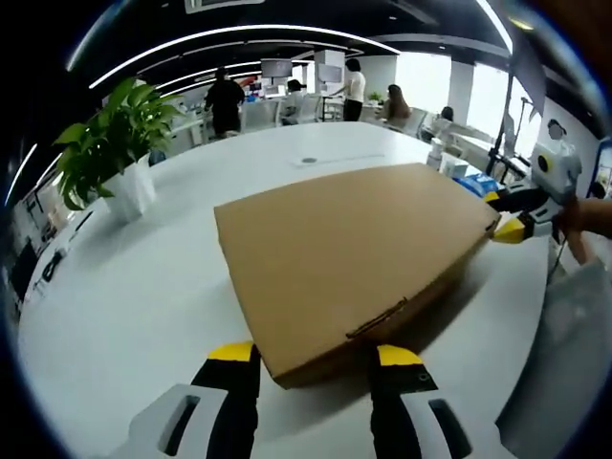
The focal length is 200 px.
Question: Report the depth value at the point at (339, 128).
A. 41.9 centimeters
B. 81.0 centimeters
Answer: B

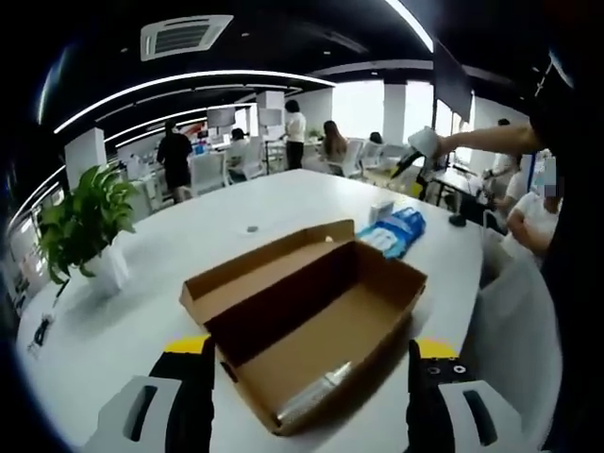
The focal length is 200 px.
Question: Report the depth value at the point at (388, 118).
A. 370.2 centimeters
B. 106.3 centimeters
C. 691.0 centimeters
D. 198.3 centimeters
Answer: A

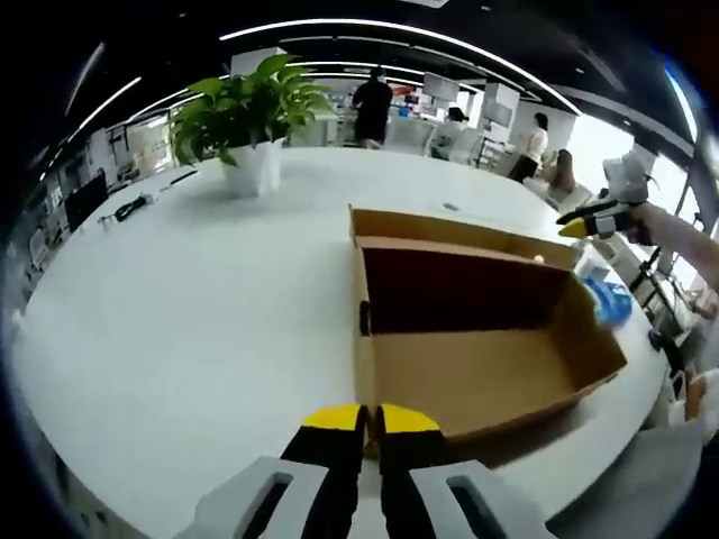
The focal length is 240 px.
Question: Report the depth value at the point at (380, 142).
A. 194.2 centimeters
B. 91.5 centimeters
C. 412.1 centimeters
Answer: A

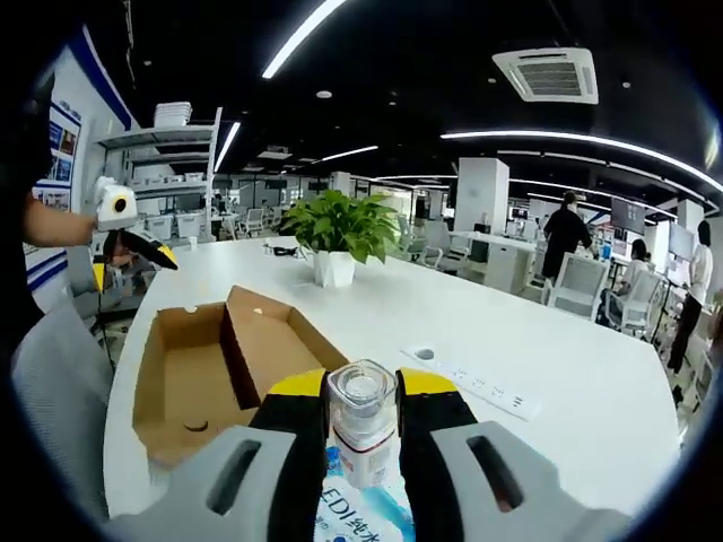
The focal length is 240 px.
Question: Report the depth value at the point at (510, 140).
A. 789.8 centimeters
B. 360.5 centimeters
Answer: B

